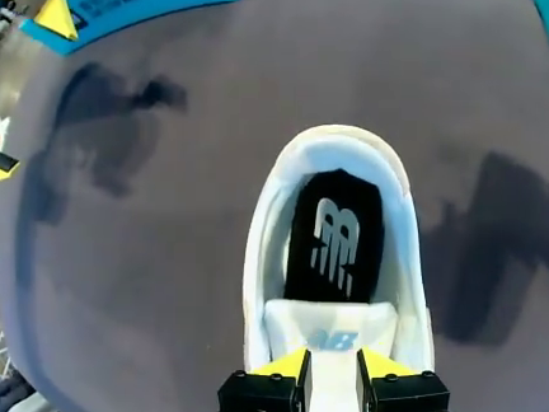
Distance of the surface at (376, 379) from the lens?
7.2 centimetres, roughly.
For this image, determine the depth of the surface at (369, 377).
It's about 7.5 centimetres away.
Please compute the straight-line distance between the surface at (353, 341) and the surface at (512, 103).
It's about 27.8 centimetres.
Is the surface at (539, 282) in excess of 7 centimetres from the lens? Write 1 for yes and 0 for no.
1
